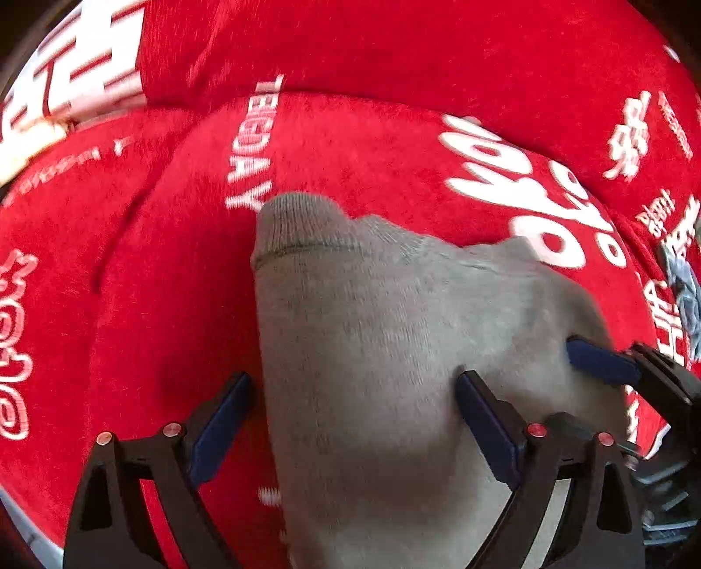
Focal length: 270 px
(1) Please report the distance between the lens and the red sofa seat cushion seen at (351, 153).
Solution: 195 millimeters
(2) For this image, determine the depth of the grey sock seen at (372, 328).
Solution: 87 millimeters
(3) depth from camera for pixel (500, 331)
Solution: 114 millimeters
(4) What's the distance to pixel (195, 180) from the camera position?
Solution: 166 millimeters
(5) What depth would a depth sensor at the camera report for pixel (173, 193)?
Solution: 162 millimeters
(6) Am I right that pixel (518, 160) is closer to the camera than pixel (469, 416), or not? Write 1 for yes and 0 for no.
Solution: 0
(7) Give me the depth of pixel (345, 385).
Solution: 79 millimeters
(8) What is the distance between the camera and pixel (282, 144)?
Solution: 190 millimeters
